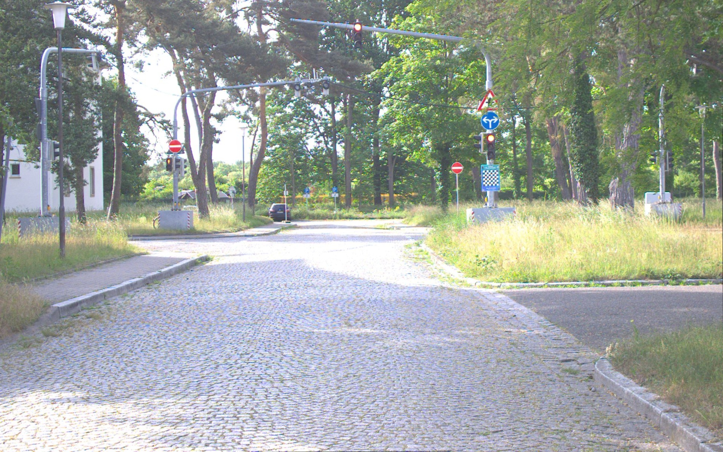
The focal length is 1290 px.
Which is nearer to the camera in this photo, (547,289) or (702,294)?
(702,294)

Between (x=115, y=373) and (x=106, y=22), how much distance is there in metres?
46.1

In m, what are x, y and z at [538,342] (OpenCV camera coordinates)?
(1.99, 1.33, 14.31)

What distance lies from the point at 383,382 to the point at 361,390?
20.6 inches

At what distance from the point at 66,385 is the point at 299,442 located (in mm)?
3649

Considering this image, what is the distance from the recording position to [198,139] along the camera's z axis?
65415mm

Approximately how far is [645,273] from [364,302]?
20.0 ft

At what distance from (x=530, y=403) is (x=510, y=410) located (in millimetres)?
408

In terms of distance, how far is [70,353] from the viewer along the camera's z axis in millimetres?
13430

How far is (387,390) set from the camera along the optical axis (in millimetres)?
10268

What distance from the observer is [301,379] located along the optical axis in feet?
35.8

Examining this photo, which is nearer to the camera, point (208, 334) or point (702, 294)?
point (208, 334)

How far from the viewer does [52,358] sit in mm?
13206

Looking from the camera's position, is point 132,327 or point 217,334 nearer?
point 217,334

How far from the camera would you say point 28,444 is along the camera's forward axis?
327 inches

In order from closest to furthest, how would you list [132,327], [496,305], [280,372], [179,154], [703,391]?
[703,391] → [280,372] → [132,327] → [496,305] → [179,154]

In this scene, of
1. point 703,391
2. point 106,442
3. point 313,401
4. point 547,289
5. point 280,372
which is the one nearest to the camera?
point 106,442

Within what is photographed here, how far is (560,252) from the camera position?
26.4 m

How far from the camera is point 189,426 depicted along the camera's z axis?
8779mm

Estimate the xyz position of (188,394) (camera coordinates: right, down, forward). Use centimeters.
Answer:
(-135, 135, 1016)

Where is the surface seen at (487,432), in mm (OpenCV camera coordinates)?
(847, 1386, 8538)

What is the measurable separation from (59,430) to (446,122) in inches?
2378

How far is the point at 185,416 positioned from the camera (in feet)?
30.0
